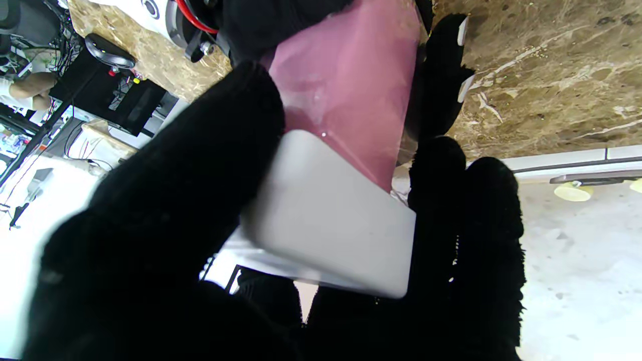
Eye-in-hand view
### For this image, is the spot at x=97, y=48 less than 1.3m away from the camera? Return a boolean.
true

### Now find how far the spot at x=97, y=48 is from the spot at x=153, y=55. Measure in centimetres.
13.3

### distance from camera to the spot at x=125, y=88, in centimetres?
219.6

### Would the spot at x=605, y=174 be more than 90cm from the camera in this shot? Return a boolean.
false

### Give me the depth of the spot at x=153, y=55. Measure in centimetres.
59.5

